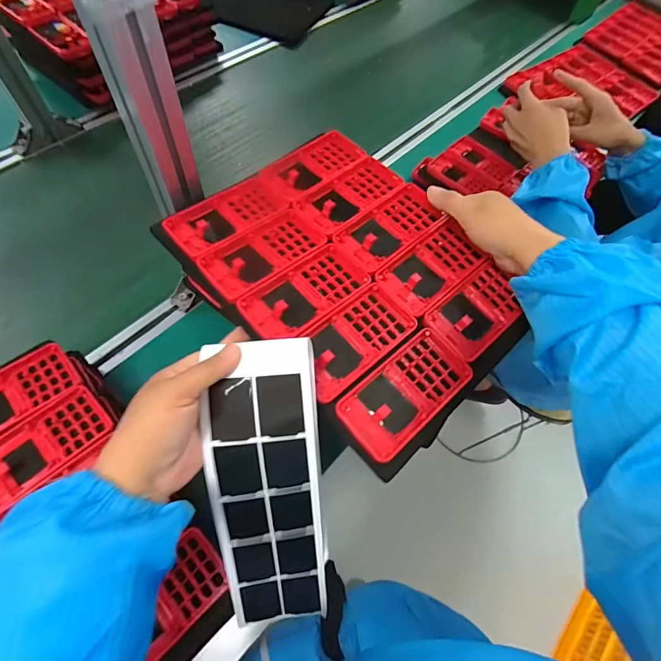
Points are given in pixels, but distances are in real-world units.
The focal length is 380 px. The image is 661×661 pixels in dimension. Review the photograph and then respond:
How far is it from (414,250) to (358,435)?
0.200 metres

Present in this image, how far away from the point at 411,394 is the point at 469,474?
3.315 feet

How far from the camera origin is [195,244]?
1.260ft

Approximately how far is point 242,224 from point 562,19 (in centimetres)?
140.3

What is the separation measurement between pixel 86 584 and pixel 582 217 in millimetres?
648

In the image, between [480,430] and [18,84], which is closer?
[18,84]

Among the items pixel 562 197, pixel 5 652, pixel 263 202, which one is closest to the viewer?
pixel 5 652

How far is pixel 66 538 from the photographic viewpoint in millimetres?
195

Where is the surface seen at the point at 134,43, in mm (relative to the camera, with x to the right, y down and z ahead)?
(-146, -214, 281)

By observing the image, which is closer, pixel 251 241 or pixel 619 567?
pixel 619 567

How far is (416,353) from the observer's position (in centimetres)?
35.8

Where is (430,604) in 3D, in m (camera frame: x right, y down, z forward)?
(0.107, 0.294, 0.405)

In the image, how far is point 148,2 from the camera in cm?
26.3

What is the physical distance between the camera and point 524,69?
37.95 inches

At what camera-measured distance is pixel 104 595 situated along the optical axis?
19.9 centimetres

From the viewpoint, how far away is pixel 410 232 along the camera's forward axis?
408 millimetres

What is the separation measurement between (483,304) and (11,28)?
1.058 meters

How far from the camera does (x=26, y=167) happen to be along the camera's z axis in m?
0.683

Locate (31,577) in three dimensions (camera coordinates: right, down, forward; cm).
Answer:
(-14.7, 12.2, 18.6)

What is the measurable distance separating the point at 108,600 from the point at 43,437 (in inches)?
9.80

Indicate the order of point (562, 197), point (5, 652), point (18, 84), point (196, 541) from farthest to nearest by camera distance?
1. point (18, 84)
2. point (562, 197)
3. point (196, 541)
4. point (5, 652)

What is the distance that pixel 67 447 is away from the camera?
1.225ft

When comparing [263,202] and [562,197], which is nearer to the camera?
[263,202]
